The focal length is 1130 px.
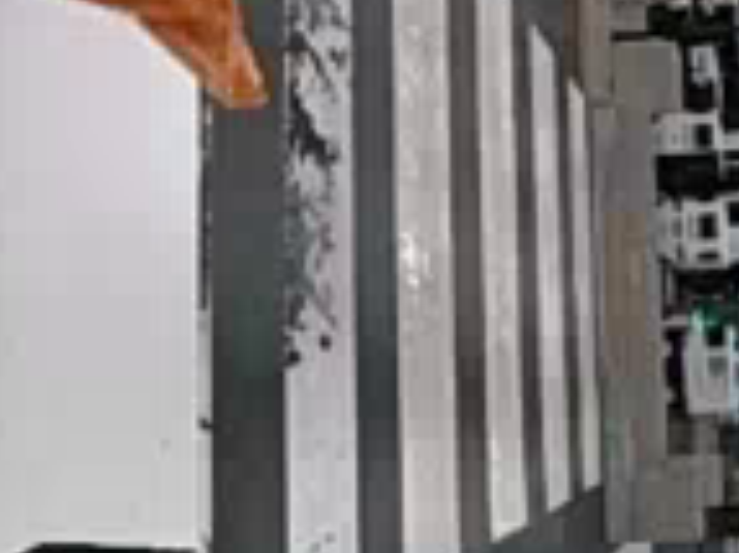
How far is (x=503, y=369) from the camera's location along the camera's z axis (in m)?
4.303

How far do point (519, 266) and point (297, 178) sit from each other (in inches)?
85.05

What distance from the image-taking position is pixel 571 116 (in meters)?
5.975

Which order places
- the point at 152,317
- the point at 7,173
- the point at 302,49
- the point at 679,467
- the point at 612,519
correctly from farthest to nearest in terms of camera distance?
the point at 679,467
the point at 612,519
the point at 302,49
the point at 152,317
the point at 7,173

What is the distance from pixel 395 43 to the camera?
3327mm

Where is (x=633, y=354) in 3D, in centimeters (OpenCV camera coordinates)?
(165.5, 49.1, 691.9)

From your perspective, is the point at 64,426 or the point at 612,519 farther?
the point at 612,519

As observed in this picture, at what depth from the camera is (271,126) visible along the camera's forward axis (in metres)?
2.535

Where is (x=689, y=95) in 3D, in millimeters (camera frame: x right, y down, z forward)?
(2606, -1482, 8857)

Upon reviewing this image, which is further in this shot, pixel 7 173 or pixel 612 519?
pixel 612 519

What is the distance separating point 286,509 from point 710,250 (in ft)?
23.353

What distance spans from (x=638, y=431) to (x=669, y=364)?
2200mm

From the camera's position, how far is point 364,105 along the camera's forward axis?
10.033 ft

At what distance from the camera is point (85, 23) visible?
1.896 ft

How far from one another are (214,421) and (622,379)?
4.924m

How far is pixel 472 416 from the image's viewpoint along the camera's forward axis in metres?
3.864

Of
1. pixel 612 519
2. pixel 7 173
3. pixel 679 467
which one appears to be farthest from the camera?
pixel 679 467

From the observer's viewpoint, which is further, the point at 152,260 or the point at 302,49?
the point at 302,49

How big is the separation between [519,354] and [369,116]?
1764 millimetres

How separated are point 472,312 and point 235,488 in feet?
5.776

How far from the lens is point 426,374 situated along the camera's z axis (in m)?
3.445

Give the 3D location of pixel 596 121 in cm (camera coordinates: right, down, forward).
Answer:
(137.6, -94.0, 667.4)

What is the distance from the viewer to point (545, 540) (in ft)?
15.734
